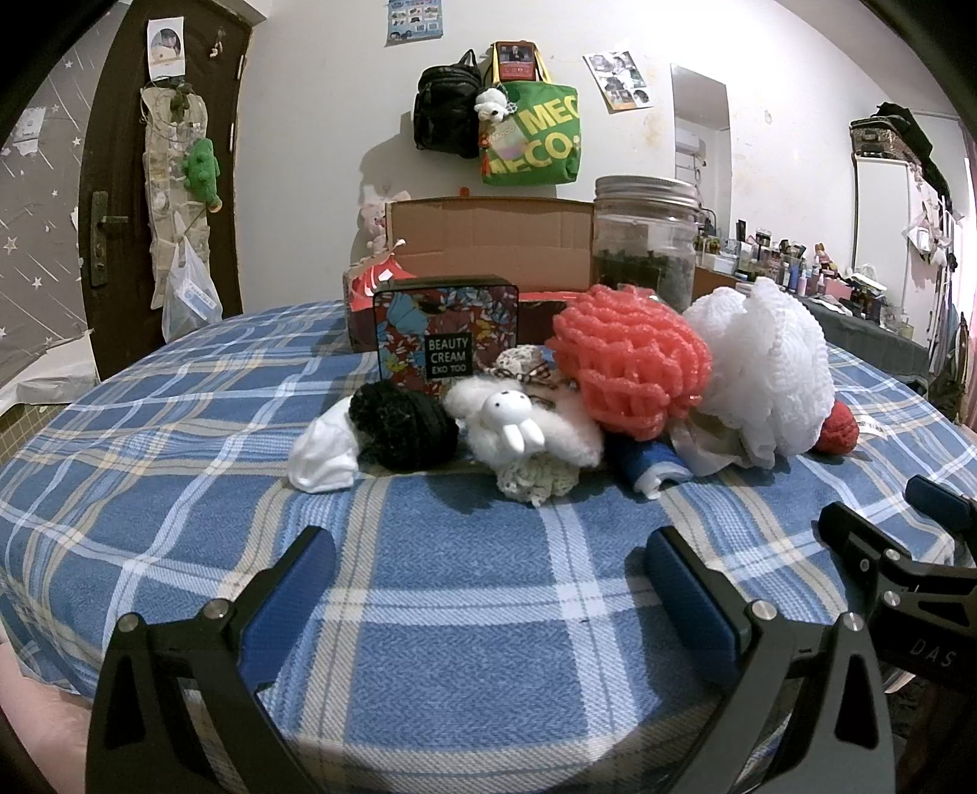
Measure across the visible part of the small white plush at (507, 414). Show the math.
True size: about 2.1 cm
Endpoints: (499, 391), (522, 455)
Size in the image = sqrt((522 - 499)^2 + (455 - 391)^2) = 68 px
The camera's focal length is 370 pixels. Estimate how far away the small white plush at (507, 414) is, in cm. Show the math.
Distance from the camera = focal length * true size / size in the image = 370 * 2.1 / 68 = 11.4 cm
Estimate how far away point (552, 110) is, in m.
0.85
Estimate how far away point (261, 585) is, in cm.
7.1
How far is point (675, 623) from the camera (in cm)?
8.1
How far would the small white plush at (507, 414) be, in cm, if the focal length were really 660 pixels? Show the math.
Distance from the camera = focal length * true size / size in the image = 660 * 2.1 / 68 = 20.4 cm
